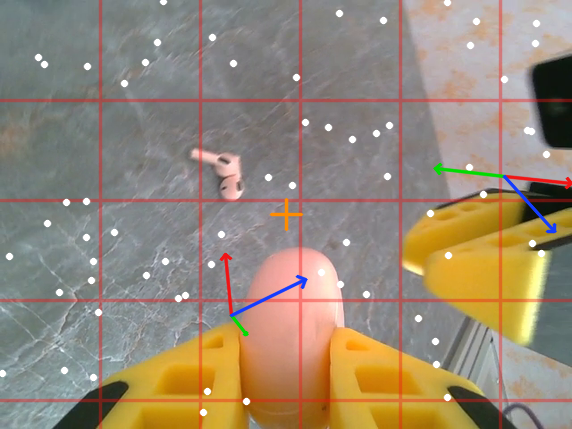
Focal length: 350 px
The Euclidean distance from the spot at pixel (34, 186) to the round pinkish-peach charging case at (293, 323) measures 5.5 inches.
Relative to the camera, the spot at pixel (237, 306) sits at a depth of 9.0 inches.
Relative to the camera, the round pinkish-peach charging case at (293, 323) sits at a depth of 3.0 inches.
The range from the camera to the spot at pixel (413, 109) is 19.9 inches.
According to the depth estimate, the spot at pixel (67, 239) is 6.3 inches from the camera.
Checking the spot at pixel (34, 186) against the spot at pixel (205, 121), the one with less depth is the spot at pixel (34, 186).
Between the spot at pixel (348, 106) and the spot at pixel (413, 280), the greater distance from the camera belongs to the spot at pixel (413, 280).
